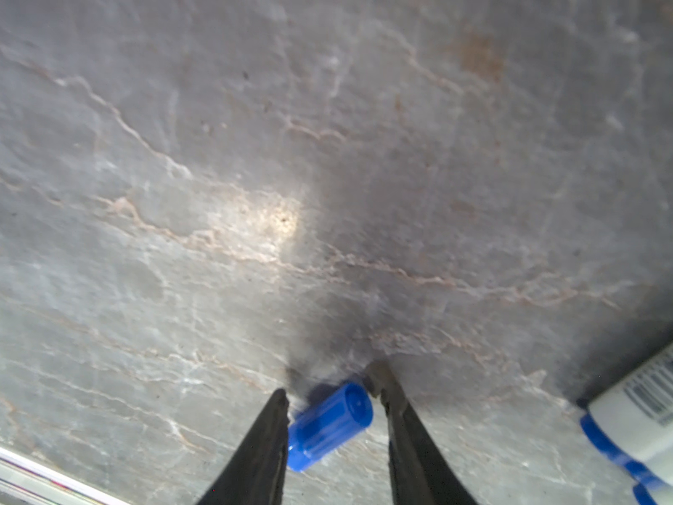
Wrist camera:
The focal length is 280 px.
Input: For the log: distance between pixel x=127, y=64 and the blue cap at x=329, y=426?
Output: They're about 4.1 inches apart.
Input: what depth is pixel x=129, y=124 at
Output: Looks like 2.6 inches.
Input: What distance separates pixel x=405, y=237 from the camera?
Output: Pixel x=405, y=237 sits about 2.8 inches away.
